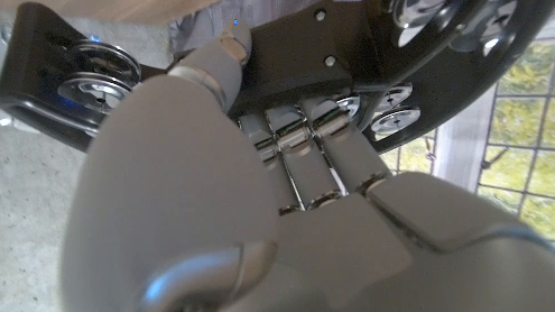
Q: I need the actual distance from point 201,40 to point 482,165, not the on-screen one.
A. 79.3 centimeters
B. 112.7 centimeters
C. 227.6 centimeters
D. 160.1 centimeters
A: A
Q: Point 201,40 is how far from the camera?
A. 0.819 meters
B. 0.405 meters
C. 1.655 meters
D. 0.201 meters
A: A
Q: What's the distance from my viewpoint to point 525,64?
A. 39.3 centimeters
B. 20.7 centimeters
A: A
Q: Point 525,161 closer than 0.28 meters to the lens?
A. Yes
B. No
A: B
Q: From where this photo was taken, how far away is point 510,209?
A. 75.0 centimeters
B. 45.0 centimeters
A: B
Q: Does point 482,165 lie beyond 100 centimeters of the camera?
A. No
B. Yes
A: A
